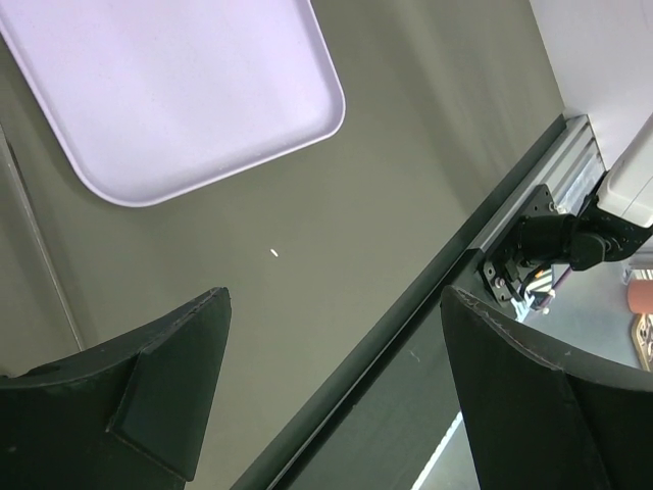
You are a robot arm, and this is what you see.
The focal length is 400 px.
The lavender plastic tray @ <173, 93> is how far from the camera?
27.7 centimetres

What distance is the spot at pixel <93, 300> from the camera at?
24.6 centimetres

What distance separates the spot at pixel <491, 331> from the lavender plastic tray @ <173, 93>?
26.5 centimetres

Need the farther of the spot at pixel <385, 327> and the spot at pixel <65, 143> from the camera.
The spot at pixel <385, 327>

